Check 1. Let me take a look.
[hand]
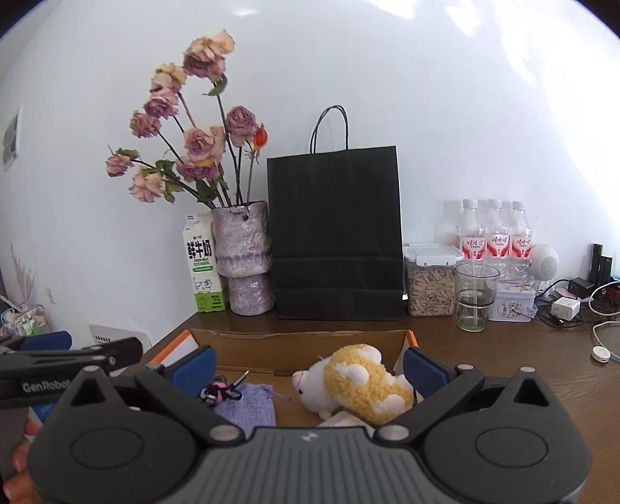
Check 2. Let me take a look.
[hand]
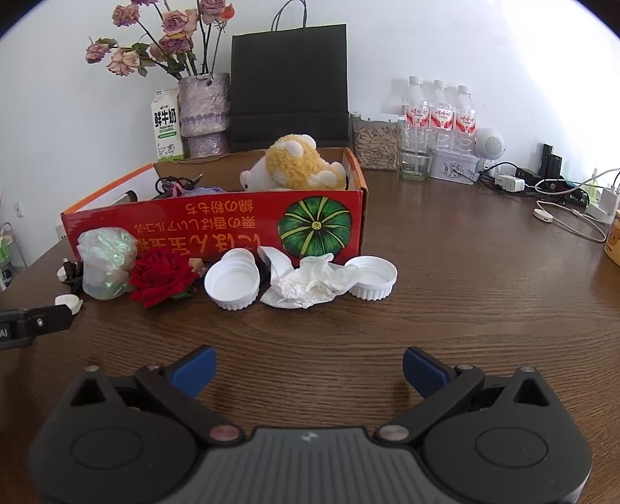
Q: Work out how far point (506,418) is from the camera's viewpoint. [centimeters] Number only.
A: 5.2
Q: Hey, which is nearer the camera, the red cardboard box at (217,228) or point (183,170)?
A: red cardboard box at (217,228)
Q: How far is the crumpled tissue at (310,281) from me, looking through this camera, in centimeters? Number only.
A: 20.4
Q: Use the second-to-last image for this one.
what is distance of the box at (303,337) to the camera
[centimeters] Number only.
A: 38.7
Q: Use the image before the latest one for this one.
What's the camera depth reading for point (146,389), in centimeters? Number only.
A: 7.0
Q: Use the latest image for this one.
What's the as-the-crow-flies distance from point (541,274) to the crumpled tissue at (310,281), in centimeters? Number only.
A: 25.5
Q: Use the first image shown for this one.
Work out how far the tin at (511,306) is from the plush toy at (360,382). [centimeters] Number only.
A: 39.9
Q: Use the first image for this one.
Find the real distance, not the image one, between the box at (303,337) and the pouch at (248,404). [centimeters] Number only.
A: 12.2
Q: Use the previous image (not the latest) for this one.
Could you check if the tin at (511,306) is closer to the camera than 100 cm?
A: Yes.
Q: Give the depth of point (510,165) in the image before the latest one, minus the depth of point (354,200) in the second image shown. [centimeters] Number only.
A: 27.3
